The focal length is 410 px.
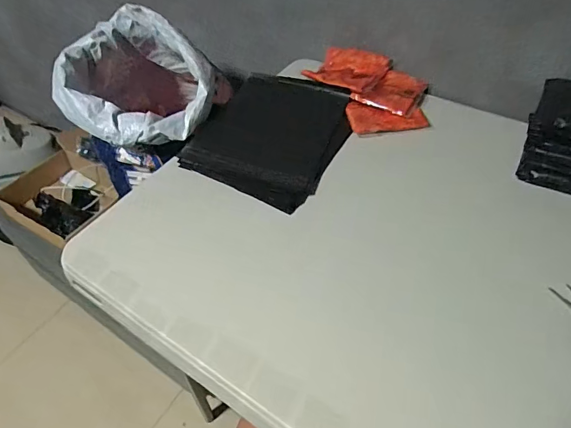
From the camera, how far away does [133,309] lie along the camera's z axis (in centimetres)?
45.6

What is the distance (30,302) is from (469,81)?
163.9 centimetres

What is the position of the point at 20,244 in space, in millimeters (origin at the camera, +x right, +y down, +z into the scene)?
(-740, 86, 1117)

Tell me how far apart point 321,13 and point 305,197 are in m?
0.410

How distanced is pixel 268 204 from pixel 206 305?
0.162 m

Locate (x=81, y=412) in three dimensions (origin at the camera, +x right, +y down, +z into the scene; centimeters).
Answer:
(-55.9, 54.4, 110.3)

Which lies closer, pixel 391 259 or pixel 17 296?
pixel 391 259

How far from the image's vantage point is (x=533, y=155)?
56.4cm

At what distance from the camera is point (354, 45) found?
76.8cm

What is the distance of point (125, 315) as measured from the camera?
451 mm

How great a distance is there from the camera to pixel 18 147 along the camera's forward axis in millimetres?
1359

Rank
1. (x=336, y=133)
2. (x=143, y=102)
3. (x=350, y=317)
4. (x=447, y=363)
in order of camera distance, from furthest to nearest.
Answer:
(x=143, y=102) → (x=336, y=133) → (x=350, y=317) → (x=447, y=363)

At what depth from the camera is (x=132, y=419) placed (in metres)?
1.069

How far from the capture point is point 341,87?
70.1 centimetres

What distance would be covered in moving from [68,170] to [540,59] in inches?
43.65

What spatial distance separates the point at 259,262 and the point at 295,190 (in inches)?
4.47

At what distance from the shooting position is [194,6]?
36.41 inches

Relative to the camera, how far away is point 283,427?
0.368 m

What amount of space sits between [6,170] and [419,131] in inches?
53.70

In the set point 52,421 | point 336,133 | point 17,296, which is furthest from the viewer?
point 17,296

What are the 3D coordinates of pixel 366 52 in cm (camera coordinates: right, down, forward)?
(14.6, -29.1, 73.4)

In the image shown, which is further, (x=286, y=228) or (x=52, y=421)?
(x=52, y=421)

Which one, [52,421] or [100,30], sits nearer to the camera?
[100,30]
